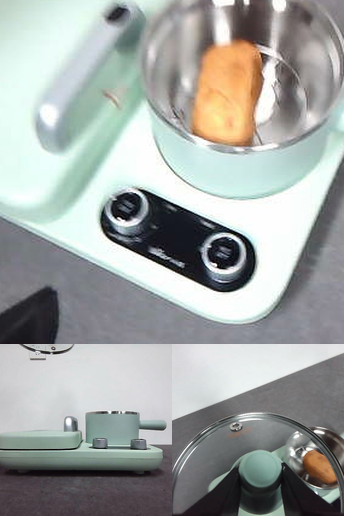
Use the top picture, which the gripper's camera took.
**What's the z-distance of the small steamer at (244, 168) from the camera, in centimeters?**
39.4

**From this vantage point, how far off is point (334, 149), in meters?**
0.459

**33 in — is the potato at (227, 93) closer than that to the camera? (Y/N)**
Y

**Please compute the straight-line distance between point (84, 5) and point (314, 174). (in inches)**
10.2

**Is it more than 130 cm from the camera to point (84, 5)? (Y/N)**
N

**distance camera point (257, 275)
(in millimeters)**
415

